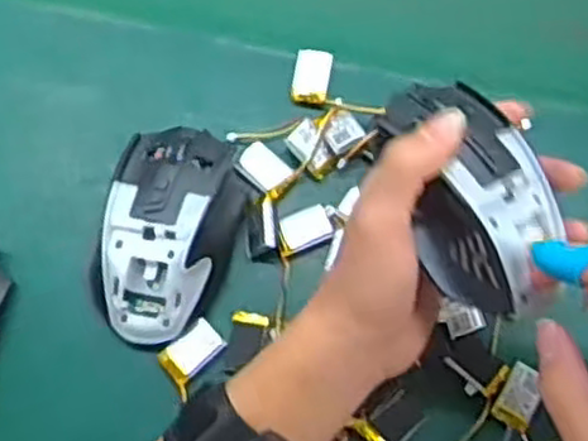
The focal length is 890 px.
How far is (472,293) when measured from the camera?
1.293 feet

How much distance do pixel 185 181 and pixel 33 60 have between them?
145mm

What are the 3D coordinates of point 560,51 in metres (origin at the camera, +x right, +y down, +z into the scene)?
(0.176, -0.111, 0.569)

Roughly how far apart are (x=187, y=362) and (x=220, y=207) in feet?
0.273

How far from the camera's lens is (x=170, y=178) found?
0.489 meters

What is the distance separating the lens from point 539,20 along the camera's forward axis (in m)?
0.577

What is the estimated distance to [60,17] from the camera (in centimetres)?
56.7

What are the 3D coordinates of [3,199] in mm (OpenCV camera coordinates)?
(-166, -14, 524)

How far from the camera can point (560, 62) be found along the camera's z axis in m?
0.565

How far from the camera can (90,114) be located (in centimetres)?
54.2

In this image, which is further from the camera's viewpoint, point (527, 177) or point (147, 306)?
point (147, 306)

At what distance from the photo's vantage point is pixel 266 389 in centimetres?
40.6

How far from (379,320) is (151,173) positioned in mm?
164

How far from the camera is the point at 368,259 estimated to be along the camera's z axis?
0.384 meters

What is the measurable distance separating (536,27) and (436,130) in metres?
0.241

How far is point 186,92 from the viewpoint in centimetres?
53.8

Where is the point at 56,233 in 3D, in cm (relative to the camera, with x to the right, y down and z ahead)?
(-13.3, 0.6, 51.7)

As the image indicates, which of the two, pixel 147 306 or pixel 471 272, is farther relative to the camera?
pixel 147 306

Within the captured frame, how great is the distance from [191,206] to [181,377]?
0.090 m

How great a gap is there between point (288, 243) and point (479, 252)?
14.7 cm
